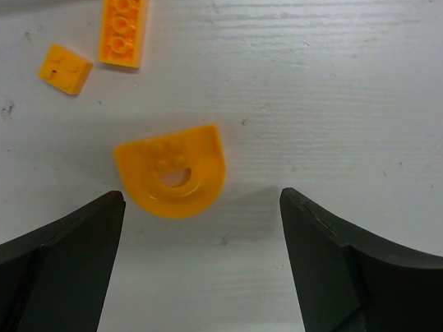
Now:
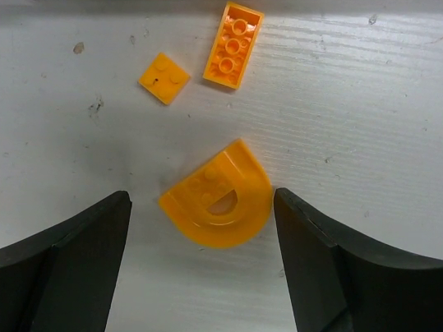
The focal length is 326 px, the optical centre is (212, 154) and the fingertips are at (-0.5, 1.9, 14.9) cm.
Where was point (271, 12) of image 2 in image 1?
out of view
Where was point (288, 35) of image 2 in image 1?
[179, 5]
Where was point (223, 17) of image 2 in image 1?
out of view
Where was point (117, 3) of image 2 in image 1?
[4, 3]
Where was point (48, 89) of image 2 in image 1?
out of view
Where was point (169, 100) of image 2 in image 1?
[74, 90]
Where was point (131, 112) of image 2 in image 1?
[43, 108]
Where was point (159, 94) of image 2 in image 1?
[61, 85]
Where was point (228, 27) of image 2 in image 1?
[112, 7]
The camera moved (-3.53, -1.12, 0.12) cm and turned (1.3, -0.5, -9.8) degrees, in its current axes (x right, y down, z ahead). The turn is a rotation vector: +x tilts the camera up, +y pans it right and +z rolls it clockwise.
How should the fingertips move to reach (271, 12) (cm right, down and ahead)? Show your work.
Match in image 1: out of view, so can't triangulate
Depth by eye ≈ 13.9 cm
Right of the camera = (x − centre x) × depth ÷ focal length = (271 − 212) × 13.9 ÷ 326 = 2.5 cm
Down from the camera = (y − centre y) × depth ÷ focal length = (12 − 154) × 13.9 ÷ 326 = -6.1 cm
Offset = (right, down, depth) − fingertips = (2.5, -6.1, 13.9) − (-0.5, 1.9, 14.9) = (3.0, -8.0, -1.0) cm
Is that point where the fingertips would close? no
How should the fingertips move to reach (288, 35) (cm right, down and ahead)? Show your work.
Match in image 1: (179, 5)
Lens distortion: small
Without the rotation = (179, 5) rotated by (-1.3, 0.5, 9.8) degrees = (207, 11)
Disparity in x = 207 − 288 = -81 px
Pixels from centre = 207 − 212 = -5 px
Depth = (focal length × move right − pixels from centre × move ahead) ÷ disparity = (326 × (-3.53) − (-5) × 0.12) ÷ (-81) = (-1150.78 − (-0.6)) ÷ (-81) = -1150.18 ÷ (-81) = 14.2 cm
Right of the camera = (x − centre x) × depth ÷ focal length = (288 − 212) × 14.2 ÷ 326 = 3.3 cm
Down from the camera = (y − centre y) × depth ÷ focal length = (35 − 154) × 14.2 ÷ 326 = -5.2 cm
Offset = (right, down, depth) − fingertips = (3.3, -5.2, 14.2) − (-0.5, 1.9, 14.9) = (3.8, -7.1, -0.7) cm
Is that point where the fingertips would close? no
